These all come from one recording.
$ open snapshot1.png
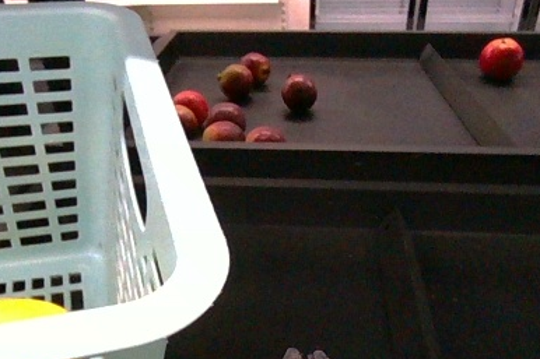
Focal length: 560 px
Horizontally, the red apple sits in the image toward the right.
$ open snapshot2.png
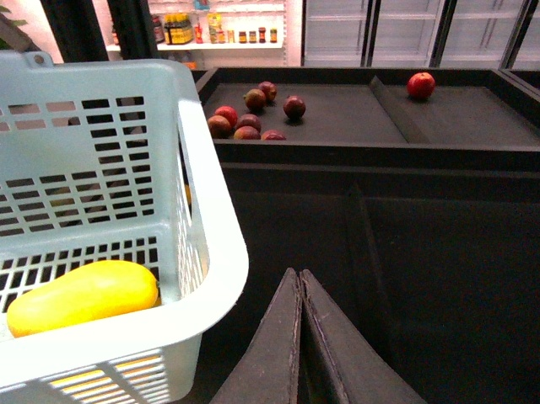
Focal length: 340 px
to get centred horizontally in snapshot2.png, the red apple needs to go left.
